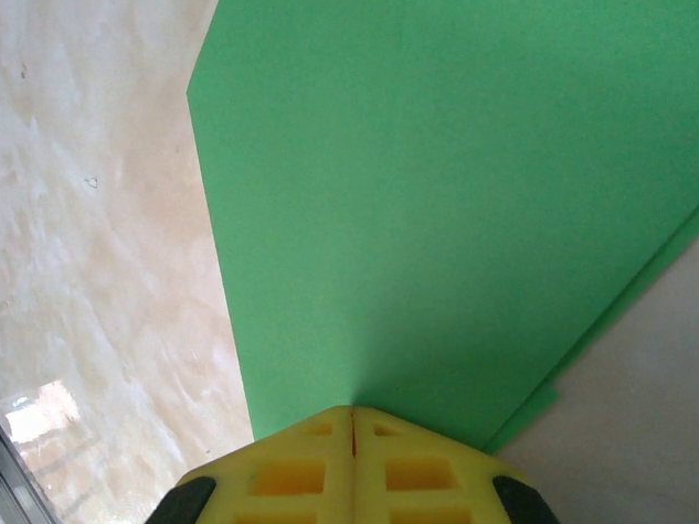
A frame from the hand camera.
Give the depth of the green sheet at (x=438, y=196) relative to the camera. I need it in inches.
Roughly 2.9 inches
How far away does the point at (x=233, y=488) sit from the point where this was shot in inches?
Roughly 2.4 inches
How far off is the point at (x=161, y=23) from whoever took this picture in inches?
Roughly 4.4 inches
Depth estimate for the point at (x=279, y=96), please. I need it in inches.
Roughly 3.6 inches
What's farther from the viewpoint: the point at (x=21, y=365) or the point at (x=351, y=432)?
The point at (x=21, y=365)
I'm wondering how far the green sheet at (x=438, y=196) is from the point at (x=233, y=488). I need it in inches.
Roughly 2.2 inches
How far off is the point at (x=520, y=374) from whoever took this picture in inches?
Roughly 2.8 inches
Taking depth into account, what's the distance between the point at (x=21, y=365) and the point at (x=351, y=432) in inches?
Roughly 8.1 inches
